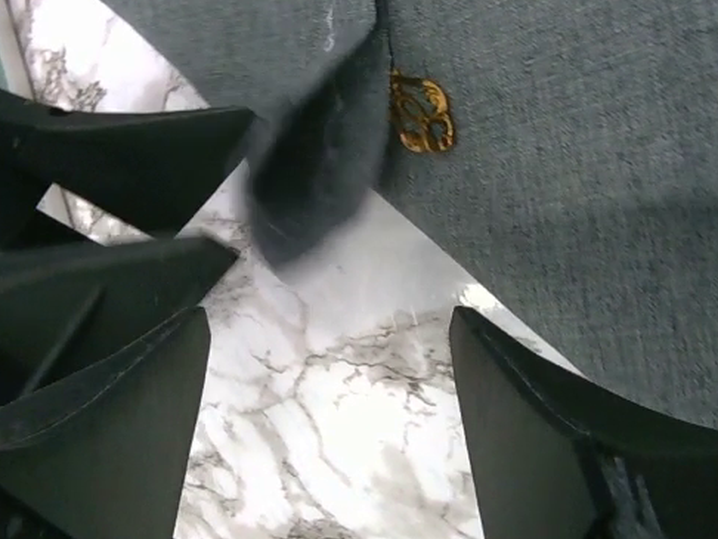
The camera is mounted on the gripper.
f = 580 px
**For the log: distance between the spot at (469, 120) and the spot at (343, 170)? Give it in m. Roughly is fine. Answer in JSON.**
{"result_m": 0.07}

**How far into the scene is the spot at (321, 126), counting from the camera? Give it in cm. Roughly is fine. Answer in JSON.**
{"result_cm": 24}

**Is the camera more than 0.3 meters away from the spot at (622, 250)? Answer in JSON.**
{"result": false}

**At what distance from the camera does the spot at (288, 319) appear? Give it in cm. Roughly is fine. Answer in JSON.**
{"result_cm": 30}

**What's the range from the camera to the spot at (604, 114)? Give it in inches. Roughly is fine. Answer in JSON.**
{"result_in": 6}

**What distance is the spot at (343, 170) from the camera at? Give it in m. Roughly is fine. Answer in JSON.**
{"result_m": 0.24}

